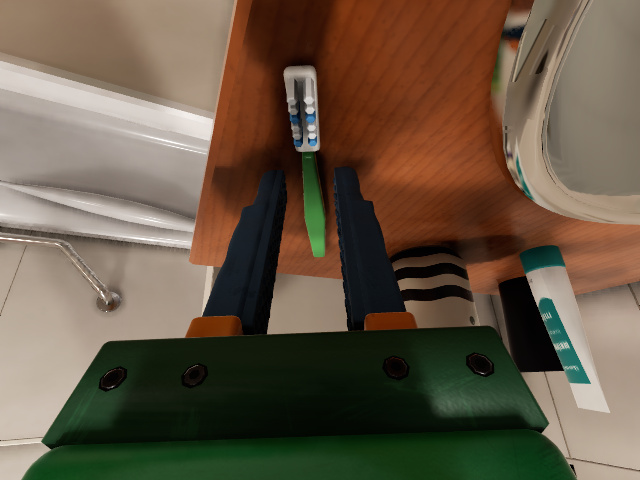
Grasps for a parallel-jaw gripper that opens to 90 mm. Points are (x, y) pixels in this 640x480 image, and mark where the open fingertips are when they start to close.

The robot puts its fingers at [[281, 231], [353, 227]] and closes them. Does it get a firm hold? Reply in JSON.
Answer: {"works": false, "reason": "off_balance"}

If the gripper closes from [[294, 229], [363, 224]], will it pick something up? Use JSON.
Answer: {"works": false, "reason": "off_balance"}

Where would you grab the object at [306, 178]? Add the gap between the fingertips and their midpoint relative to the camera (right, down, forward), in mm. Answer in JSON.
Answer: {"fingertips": [[284, 196], [340, 193]], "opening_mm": 35, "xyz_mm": [-5, -28, 192]}

